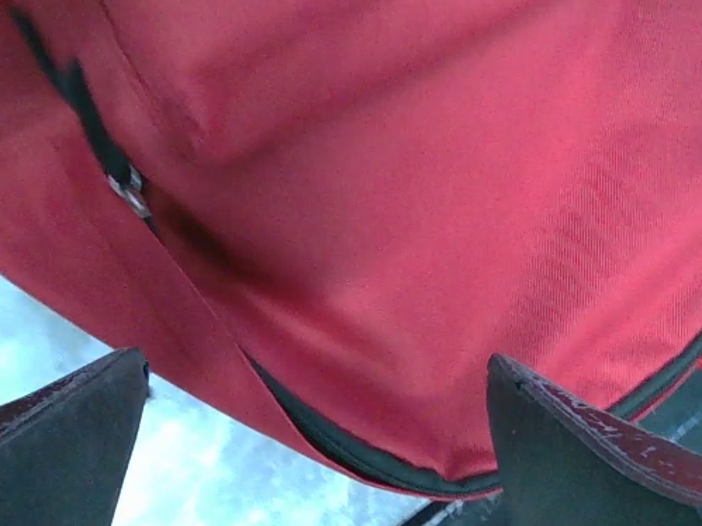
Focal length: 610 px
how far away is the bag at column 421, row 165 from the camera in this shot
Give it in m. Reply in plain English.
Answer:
Looks like 0.240 metres.
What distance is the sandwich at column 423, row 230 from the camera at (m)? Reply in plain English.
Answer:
I don't see a sandwich.
